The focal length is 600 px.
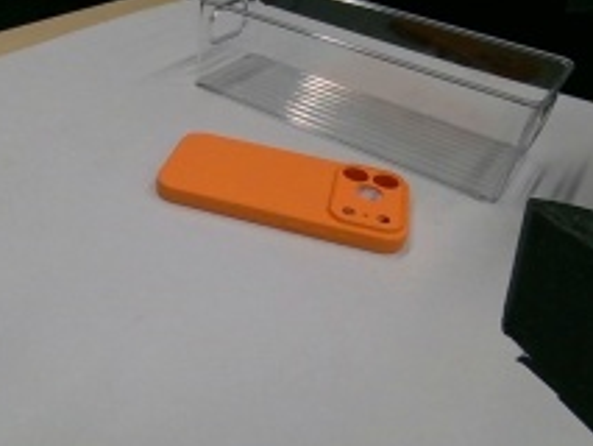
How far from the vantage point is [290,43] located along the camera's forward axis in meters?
0.463

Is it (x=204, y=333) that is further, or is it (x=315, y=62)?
(x=315, y=62)

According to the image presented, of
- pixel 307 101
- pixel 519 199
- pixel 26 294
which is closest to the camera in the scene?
pixel 26 294

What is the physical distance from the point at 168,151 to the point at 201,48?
129 millimetres

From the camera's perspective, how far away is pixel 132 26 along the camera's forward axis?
1.954 feet

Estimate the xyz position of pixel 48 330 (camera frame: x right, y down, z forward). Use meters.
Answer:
(-0.113, 0.049, 0.262)

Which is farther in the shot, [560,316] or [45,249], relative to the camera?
[45,249]

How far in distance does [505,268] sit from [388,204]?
74 mm

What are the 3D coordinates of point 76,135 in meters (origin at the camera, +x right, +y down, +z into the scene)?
(-0.153, -0.062, 0.403)

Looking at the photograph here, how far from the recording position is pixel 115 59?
520mm

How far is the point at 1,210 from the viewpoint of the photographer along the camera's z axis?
32.3 centimetres

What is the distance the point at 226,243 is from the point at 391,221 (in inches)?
3.81

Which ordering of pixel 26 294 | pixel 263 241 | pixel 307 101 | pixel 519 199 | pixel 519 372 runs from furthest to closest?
pixel 307 101, pixel 519 199, pixel 263 241, pixel 519 372, pixel 26 294

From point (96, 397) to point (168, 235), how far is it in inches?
4.54

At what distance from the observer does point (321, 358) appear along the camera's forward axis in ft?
0.933

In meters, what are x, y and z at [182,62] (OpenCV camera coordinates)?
(-0.103, -0.145, 0.536)

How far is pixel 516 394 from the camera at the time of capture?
0.956ft

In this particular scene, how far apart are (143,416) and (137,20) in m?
0.481

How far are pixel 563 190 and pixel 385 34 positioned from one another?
0.182 meters

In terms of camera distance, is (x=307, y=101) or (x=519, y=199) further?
(x=307, y=101)

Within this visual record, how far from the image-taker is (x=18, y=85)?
17.70 inches

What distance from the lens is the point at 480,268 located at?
0.366 metres

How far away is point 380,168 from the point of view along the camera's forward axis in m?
0.440
